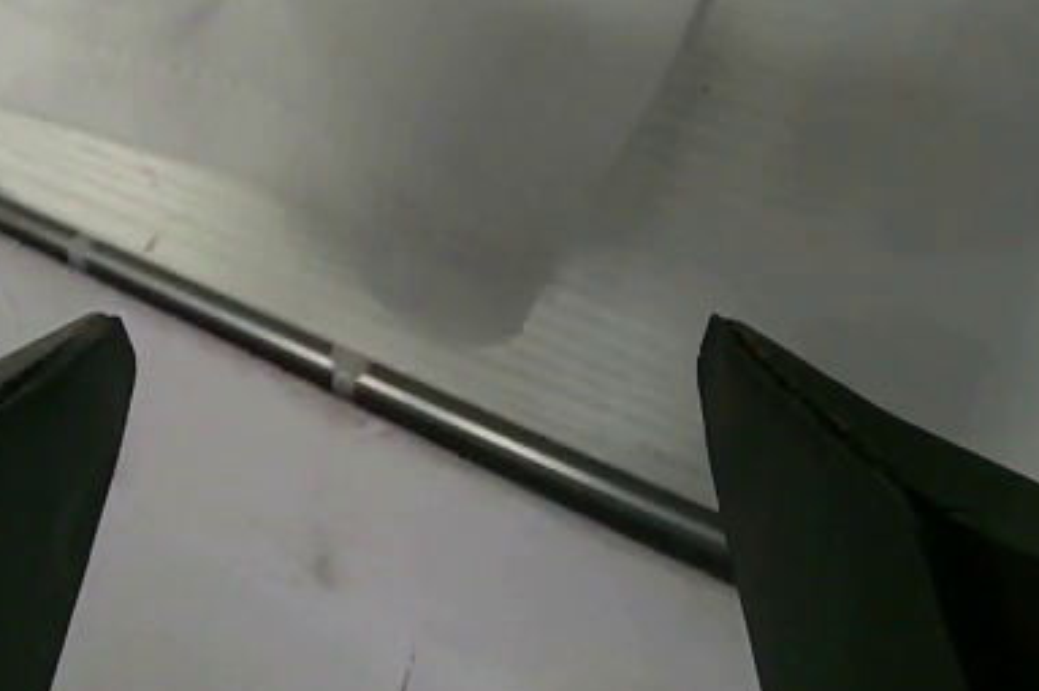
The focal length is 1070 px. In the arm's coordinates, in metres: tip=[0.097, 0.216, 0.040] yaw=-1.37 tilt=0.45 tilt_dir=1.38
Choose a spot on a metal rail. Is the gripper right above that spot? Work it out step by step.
Metal rail: pixel (215, 304)
Spot straight below the gripper: (493, 222)
Gap right in the picture ≈ -0.059 m
Gap up in the picture ≈ -0.043 m
Picture right, in the arm's axes = (cos(yaw), sin(yaw)) = (cos(-1.37), sin(-1.37)) = (0.199, -0.980)
Picture up, in the arm's axes = (-sin(yaw), cos(yaw)) = (0.980, 0.199)
Move = gap right × picture right + gap up × picture up = -0.059 × (0.199, -0.980) + (-0.043) × (0.980, 0.199) = (-0.054, 0.049) m
Goal = tip + move = (0.097, 0.216) + (-0.054, 0.049) = (0.043, 0.265) m
Distance to move = √((-0.054)² + 0.049²) = 0.073 m
Lined up (within 0.02 m)? 0.073 ≥ 0.02, so no
